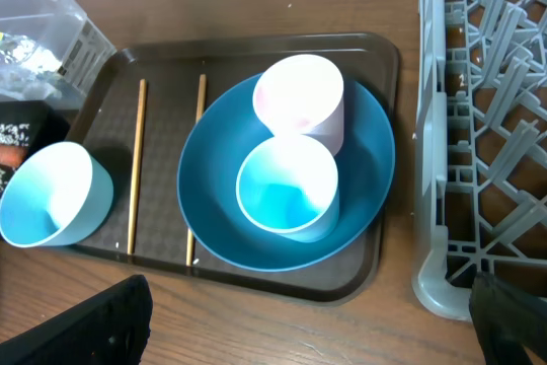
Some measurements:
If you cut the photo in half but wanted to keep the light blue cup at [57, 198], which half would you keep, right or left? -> Left
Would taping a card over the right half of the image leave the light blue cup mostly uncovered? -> Yes
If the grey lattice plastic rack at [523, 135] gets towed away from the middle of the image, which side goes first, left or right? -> Right
